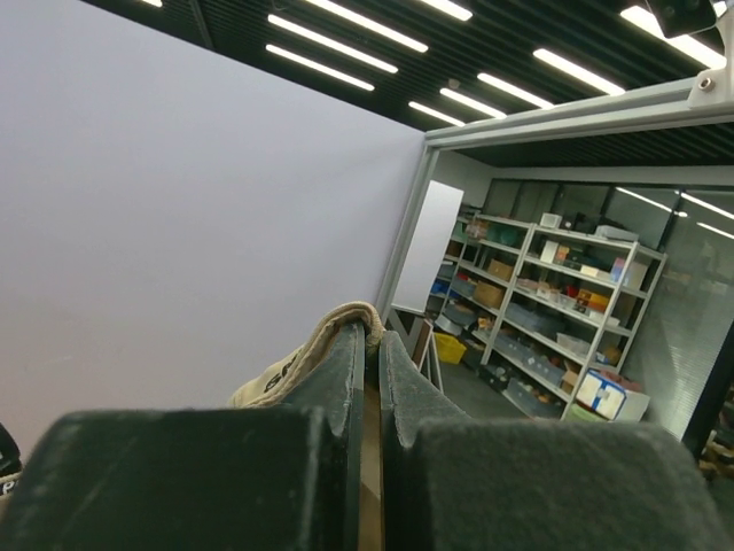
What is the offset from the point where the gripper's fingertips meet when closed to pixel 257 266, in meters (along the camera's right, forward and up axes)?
(-0.214, 0.676, 0.042)

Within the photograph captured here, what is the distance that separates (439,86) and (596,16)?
1.722 metres

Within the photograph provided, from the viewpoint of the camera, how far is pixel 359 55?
11.422ft

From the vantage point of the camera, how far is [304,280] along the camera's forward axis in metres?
0.852

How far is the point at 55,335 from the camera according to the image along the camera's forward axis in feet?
2.544

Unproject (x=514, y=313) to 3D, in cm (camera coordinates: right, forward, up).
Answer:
(156.3, 498.7, -38.3)

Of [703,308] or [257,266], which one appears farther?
[703,308]

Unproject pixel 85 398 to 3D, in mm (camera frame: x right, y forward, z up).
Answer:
(-532, 817, -220)

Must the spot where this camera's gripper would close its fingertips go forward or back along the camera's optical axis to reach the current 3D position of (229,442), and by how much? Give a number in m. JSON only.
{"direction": "back", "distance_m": 0.117}

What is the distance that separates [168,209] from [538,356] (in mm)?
4364

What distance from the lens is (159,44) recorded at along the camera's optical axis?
721 millimetres

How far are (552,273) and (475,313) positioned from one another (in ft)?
3.768

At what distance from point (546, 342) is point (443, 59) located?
9.217 feet

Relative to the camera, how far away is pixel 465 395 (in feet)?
14.252

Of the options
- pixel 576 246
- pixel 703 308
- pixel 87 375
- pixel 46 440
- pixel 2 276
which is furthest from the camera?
pixel 576 246

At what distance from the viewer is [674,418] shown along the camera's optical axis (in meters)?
3.429

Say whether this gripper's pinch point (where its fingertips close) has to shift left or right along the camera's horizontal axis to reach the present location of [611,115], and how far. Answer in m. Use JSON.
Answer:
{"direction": "right", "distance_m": 0.234}

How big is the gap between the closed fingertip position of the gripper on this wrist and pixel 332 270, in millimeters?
717

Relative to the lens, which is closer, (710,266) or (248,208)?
(248,208)

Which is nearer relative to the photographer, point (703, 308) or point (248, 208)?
point (248, 208)

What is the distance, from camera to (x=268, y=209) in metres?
0.809

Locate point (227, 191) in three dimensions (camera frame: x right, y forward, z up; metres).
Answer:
(-0.257, 0.785, 0.155)

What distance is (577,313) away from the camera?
4.190 metres

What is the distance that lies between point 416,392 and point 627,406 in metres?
4.126

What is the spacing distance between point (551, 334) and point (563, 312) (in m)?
0.256

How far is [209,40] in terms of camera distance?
161.14 inches

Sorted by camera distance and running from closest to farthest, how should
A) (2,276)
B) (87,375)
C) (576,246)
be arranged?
(2,276) → (87,375) → (576,246)
